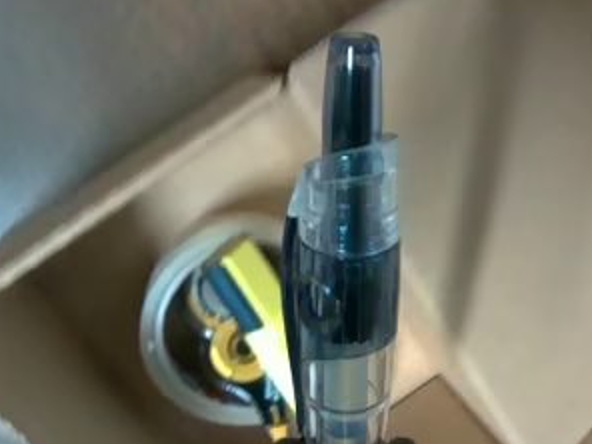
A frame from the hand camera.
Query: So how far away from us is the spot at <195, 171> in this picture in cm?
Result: 30.0 cm
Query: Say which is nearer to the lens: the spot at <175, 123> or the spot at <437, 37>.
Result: the spot at <437, 37>
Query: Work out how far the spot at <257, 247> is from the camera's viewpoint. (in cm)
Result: 26.6 cm
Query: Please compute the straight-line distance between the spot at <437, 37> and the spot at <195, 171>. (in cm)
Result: 13.2 cm
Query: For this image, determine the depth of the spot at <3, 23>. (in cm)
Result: 27.2 cm
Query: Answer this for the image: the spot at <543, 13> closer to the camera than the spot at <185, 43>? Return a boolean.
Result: true
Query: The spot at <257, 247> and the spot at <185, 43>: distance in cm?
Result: 9.5 cm
